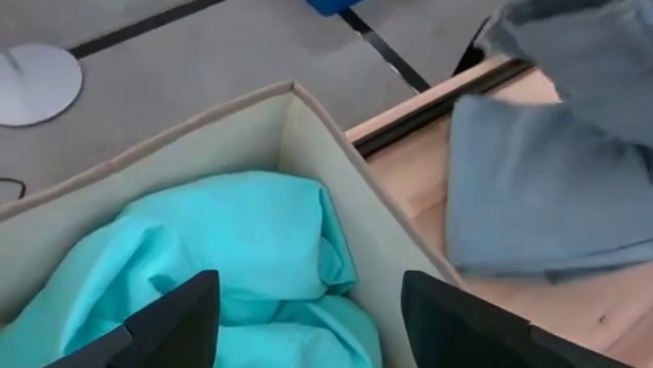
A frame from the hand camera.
Please report the left/right offset of the teal cloth at (233, 279) from the gripper. Give it in centimeters.
left 4.1
Quick one: depth of the teal cloth at (233, 279)? Give it in centimeters. Number only.
30.7
